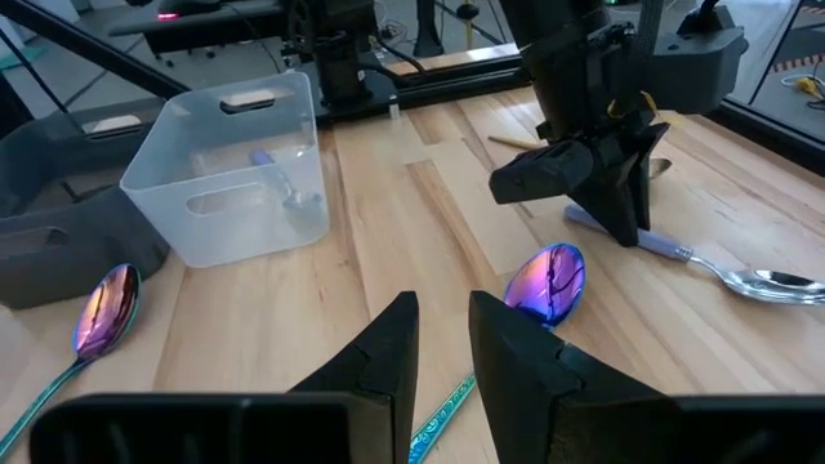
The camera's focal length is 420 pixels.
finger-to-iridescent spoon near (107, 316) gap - 27.8 cm
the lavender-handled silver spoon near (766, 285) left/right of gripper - Right
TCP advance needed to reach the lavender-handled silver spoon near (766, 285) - 13.7 cm
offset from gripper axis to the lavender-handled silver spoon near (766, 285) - Right 21.3 cm, down 6.6 cm
